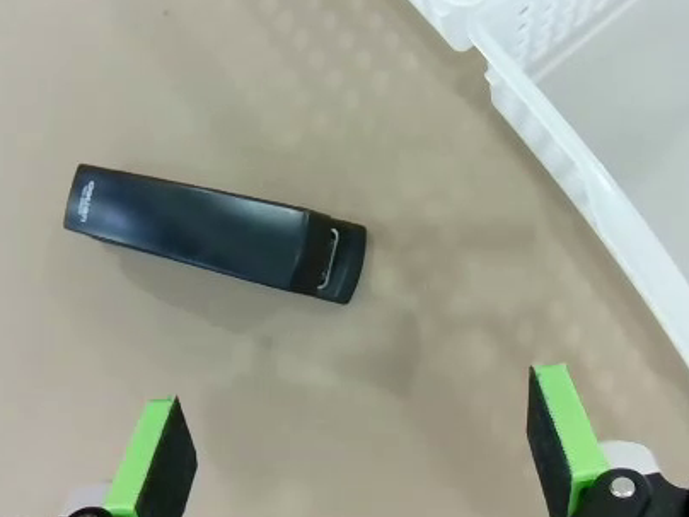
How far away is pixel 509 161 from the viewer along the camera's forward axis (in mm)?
244

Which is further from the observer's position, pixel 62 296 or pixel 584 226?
pixel 62 296

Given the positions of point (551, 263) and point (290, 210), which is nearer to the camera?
point (290, 210)

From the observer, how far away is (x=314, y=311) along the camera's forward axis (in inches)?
9.97

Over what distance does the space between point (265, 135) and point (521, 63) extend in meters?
0.111

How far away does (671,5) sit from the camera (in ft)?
0.762

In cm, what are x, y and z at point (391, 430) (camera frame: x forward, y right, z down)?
(24.7, 2.0, 7.0)

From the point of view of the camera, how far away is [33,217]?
27.5 centimetres

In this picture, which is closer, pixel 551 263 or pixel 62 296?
pixel 551 263

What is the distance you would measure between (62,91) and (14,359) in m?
0.136

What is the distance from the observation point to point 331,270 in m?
0.232

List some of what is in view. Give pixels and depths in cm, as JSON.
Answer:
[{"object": "stapler", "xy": [214, 234], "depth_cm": 20.5}]

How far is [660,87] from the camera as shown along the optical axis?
9.15 inches

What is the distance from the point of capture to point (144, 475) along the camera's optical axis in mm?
110

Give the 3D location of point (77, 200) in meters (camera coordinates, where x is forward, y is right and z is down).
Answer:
(0.230, -0.106, -0.022)

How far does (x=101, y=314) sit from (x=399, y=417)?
0.460 feet

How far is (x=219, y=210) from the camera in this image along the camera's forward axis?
20.4cm

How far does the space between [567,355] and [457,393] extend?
47 mm
